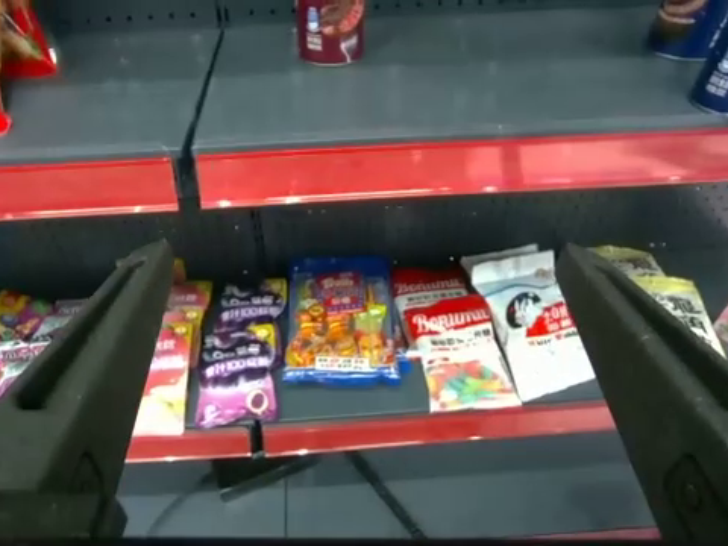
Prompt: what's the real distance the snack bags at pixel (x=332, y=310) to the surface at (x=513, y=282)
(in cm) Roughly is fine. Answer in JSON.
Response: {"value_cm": 28}

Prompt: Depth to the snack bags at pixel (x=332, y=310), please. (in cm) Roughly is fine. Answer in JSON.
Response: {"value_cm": 74}

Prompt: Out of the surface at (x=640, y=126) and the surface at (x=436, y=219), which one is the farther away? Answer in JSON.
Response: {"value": "surface at (x=436, y=219)"}

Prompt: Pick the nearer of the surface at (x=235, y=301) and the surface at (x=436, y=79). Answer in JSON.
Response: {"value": "surface at (x=436, y=79)"}

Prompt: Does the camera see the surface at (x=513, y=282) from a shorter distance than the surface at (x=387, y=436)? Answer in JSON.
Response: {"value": false}

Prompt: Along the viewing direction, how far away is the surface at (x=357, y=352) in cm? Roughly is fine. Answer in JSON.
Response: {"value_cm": 69}

